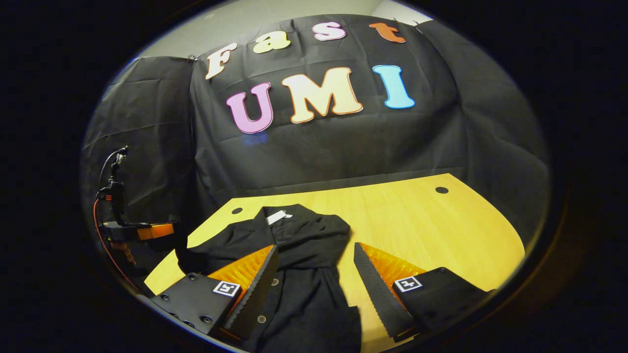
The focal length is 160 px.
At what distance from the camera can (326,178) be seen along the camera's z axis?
83.4cm

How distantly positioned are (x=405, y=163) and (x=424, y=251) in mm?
613

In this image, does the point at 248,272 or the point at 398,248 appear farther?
the point at 398,248

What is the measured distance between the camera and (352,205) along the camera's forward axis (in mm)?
511

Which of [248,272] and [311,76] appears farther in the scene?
[311,76]

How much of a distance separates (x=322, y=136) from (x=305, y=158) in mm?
153

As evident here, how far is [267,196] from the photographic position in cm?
72.6

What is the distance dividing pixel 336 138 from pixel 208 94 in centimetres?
87.4

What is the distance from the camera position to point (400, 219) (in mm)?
378

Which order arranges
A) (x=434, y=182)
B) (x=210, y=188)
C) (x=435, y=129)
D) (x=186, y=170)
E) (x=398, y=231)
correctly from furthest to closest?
(x=210, y=188)
(x=186, y=170)
(x=435, y=129)
(x=434, y=182)
(x=398, y=231)

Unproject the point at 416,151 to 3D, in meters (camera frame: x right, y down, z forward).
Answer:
(0.539, -0.235, 0.678)

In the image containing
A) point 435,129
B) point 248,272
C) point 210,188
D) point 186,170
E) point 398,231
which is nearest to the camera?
point 248,272

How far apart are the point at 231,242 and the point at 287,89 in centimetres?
79.5

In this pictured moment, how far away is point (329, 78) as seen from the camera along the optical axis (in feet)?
1.940

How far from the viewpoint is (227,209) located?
0.660 meters

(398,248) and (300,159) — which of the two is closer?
(398,248)

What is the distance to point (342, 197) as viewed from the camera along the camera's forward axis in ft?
1.880

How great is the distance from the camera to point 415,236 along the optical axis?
0.303 meters

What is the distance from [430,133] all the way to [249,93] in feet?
3.216

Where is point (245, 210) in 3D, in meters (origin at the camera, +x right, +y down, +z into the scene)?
(-0.275, 0.087, 0.627)

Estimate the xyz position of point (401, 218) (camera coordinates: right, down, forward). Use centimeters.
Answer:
(24.0, 8.0, 38.1)

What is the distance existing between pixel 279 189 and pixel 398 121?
755 mm

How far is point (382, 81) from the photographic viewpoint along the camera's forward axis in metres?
0.547
